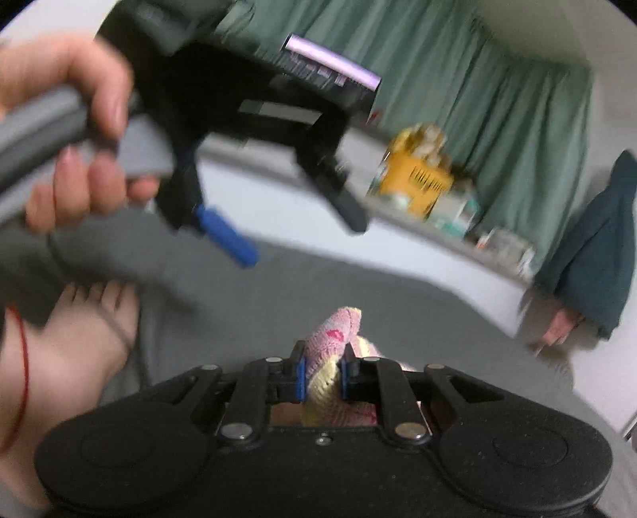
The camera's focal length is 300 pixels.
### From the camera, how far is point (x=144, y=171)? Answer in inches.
Estimated at 4.0 in.

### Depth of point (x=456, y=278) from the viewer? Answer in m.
Approximately 0.965 m.

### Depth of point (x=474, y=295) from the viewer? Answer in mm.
Maybe 1082 mm.

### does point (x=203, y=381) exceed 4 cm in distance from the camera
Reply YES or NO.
YES

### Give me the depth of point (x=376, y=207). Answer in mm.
Somewhere near 670 mm.

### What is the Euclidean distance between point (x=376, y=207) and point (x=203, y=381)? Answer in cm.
Around 64.5 cm.

